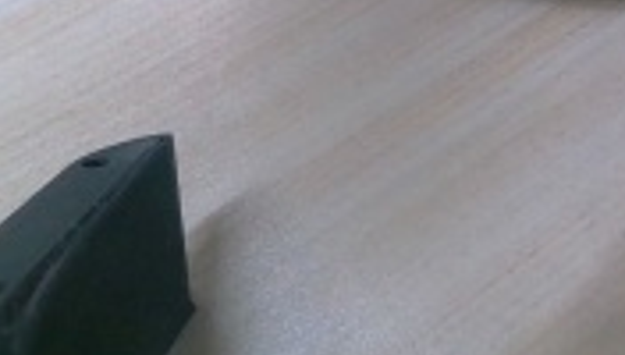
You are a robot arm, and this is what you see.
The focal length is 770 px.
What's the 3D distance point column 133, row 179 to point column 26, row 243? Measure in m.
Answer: 0.013 metres
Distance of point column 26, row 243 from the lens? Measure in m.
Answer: 0.071 metres
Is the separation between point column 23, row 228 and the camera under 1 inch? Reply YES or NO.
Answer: NO
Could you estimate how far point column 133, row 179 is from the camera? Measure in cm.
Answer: 8.1 centimetres
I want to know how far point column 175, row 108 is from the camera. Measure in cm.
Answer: 12.1 centimetres
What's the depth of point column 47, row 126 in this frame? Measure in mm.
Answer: 121 millimetres
